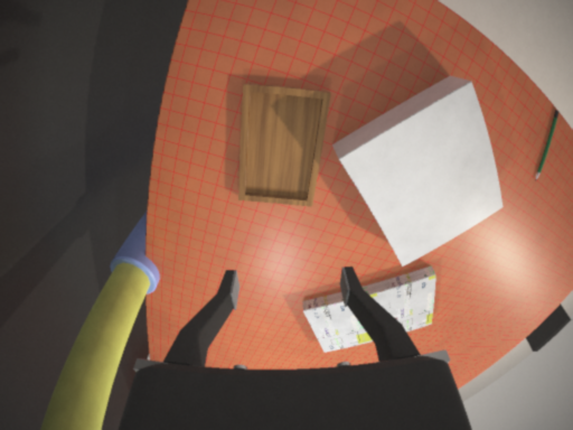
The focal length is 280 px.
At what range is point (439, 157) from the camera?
0.271 m

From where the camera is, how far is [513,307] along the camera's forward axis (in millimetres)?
521

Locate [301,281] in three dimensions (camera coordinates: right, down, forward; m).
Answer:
(0.024, 0.107, 0.438)

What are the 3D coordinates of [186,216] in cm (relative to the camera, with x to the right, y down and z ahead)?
(-14.0, 0.2, 37.1)

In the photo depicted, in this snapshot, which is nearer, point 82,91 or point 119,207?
point 82,91

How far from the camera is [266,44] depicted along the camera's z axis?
0.830ft

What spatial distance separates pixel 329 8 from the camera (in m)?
0.230

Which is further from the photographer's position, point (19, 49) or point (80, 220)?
point (80, 220)

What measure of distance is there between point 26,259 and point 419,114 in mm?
556

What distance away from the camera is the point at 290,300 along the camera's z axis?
46.4cm

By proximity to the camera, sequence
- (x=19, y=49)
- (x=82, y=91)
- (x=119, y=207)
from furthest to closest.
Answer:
(x=119, y=207) > (x=82, y=91) > (x=19, y=49)

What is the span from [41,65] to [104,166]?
303mm

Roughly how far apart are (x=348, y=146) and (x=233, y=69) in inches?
5.88

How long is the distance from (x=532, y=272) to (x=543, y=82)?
1238 millimetres

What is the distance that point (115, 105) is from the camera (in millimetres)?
453

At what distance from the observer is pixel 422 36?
24.0cm

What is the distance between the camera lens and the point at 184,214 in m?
0.369
